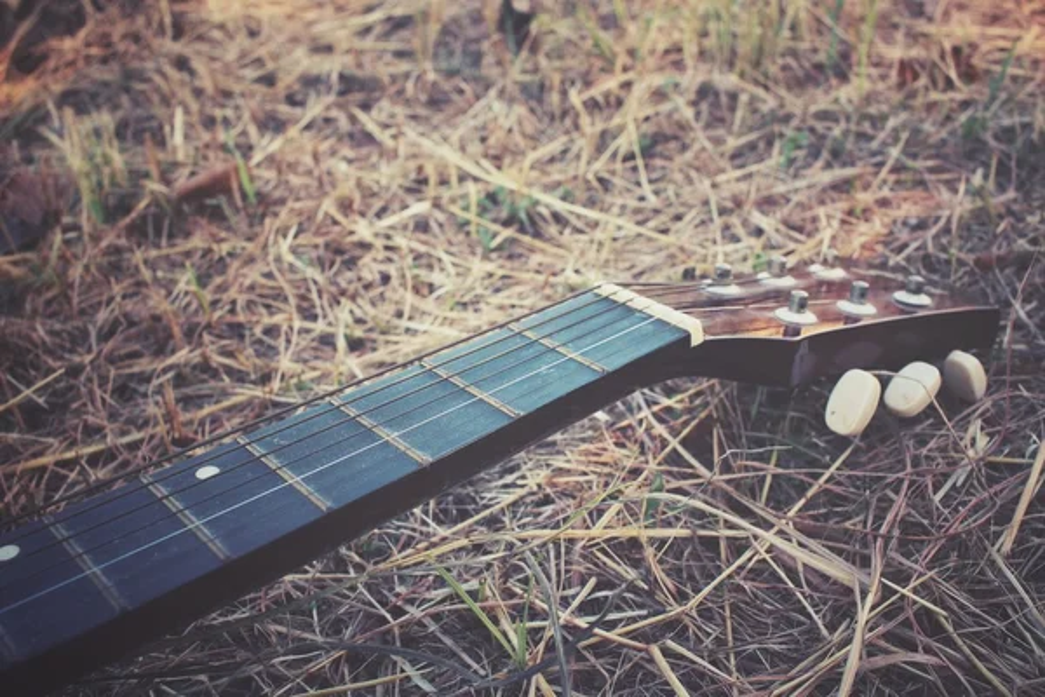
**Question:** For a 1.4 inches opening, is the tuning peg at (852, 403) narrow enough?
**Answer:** Yep

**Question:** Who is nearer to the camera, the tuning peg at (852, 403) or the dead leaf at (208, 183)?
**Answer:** The tuning peg

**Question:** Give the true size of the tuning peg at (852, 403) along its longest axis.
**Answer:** 0.9 inches

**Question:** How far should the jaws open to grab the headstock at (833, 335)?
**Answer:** 2.3 inches

